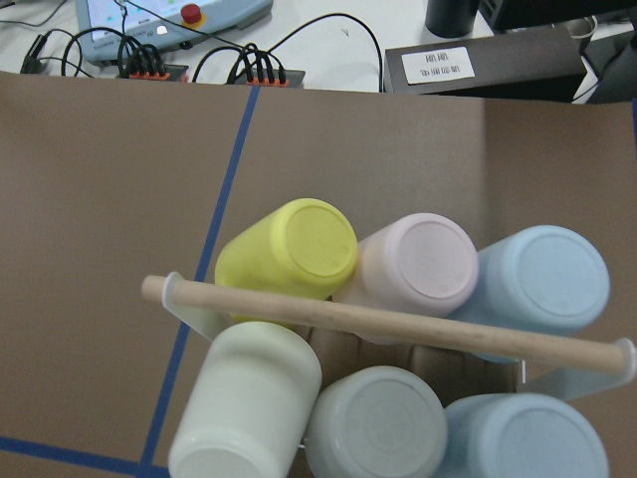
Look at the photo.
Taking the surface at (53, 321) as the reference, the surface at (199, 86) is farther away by 12 cm.
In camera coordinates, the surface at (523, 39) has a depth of 60 cm.
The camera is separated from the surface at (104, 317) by 42 cm.
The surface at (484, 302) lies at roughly 26 cm from the camera.
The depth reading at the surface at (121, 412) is 38 cm.
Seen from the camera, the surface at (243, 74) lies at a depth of 66 cm.
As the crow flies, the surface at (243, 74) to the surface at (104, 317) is 40 cm.
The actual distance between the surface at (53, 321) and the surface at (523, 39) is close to 64 cm.
